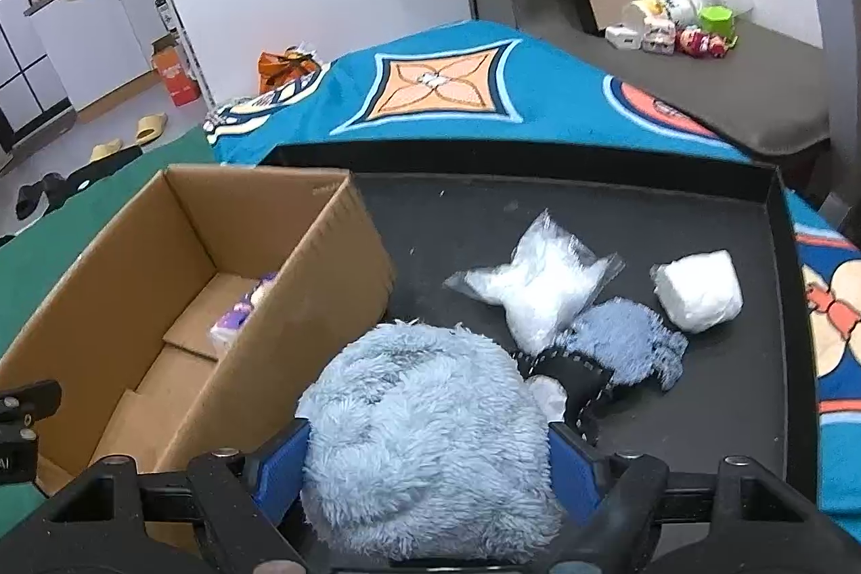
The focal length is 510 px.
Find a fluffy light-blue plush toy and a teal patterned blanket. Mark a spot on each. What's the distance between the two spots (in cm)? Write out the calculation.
Fluffy light-blue plush toy: at (425, 441), depth: about 11.5 cm
Teal patterned blanket: at (449, 84), depth: about 48.1 cm
Difference across the image: about 26.1 cm
Depth difference = 48.1 - 11.5 = 36.6 cm
Straight-line distance = sqrt(difference across the image^2 + depth difference^2) = sqrt(26.1^2 + 36.6^2) = 45.0 cm
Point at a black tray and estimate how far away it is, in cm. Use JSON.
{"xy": [718, 401], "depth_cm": 21.7}
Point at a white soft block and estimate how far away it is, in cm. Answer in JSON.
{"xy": [698, 290], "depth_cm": 22.8}
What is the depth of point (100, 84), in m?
1.978
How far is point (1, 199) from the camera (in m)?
1.792
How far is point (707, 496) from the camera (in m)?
0.079
